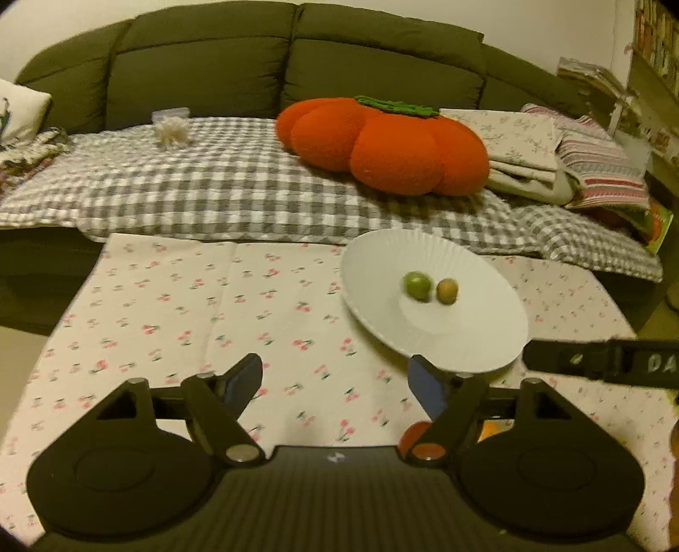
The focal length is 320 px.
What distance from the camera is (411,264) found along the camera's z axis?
1.209 ft

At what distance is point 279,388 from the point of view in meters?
0.247

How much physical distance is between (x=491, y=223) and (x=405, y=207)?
0.496 ft

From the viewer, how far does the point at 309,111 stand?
0.415 m

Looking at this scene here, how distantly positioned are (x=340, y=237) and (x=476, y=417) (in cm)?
34.3

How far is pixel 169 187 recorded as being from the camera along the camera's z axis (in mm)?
374

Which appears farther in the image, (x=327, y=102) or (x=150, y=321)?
(x=327, y=102)

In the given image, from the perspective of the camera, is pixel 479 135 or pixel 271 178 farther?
pixel 479 135

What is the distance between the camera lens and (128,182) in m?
0.371

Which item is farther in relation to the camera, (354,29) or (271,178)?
(354,29)

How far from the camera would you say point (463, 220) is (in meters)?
0.447

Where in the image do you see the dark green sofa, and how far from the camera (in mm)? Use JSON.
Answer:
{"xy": [212, 55], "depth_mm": 667}

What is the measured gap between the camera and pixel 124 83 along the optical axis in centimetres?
65.3

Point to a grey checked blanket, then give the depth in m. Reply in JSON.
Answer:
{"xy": [191, 187], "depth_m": 0.380}

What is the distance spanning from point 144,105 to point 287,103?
0.434 m

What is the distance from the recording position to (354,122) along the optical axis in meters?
0.394

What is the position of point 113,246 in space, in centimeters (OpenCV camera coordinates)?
(-28.8, -5.1, 33.4)

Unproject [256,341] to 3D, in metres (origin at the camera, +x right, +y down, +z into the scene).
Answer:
(-0.073, 0.051, 0.281)

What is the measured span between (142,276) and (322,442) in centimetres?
27.4
